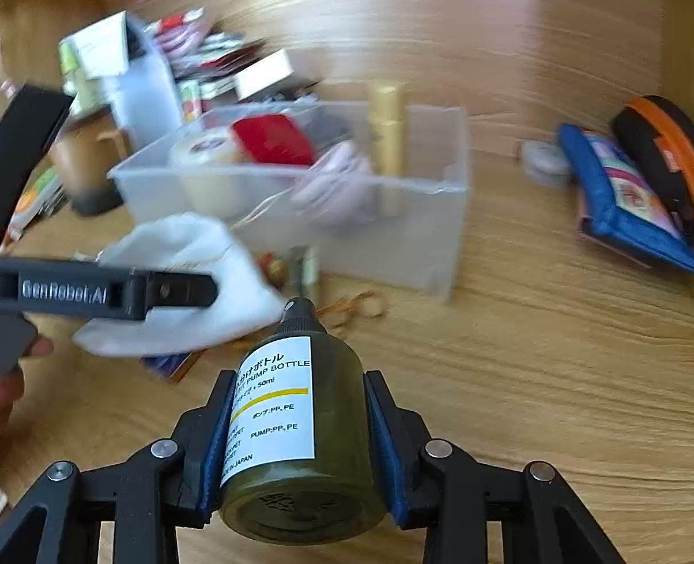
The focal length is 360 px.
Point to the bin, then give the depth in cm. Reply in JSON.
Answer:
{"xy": [418, 233], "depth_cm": 18.6}

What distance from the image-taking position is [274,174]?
0.19 metres

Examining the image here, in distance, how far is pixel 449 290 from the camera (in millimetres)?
205

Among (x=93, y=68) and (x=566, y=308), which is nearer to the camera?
(x=566, y=308)

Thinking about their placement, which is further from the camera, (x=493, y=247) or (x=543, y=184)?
(x=543, y=184)

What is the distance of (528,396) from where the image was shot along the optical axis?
16.0 centimetres

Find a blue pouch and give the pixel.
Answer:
(619,205)

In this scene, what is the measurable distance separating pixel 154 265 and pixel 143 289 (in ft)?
0.30

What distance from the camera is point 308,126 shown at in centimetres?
32.2

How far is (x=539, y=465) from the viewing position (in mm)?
69

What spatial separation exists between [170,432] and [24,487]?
0.10 metres

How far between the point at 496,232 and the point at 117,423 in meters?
0.29

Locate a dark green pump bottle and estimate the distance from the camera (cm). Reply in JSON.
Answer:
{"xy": [303, 458], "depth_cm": 6.8}

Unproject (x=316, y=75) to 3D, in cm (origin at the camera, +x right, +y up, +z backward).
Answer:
(-3.0, 25.9, -39.2)

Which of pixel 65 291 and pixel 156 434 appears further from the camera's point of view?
pixel 156 434

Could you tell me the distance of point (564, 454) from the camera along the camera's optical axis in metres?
0.13

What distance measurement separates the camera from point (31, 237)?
304 mm

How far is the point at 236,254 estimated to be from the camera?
0.19 meters

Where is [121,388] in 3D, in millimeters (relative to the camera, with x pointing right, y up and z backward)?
(-125, -60, -165)

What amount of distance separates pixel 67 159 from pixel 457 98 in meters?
0.43
